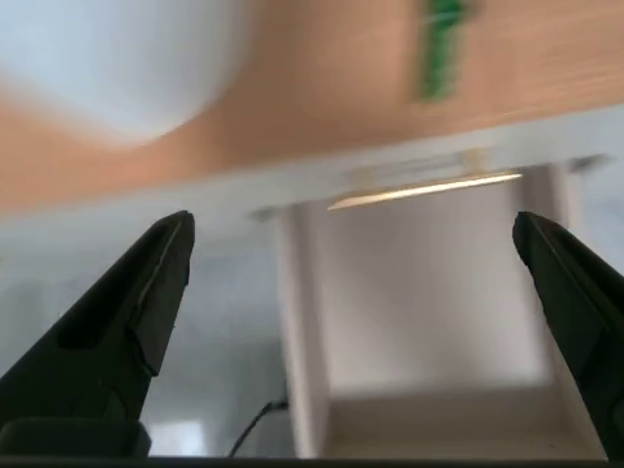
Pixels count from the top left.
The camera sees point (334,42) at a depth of 26 cm.
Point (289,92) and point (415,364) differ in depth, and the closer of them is point (289,92).
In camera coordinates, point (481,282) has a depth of 57 cm.
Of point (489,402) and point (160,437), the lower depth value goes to point (489,402).
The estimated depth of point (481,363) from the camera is 57 cm.
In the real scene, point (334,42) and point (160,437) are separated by 111 cm, point to point.
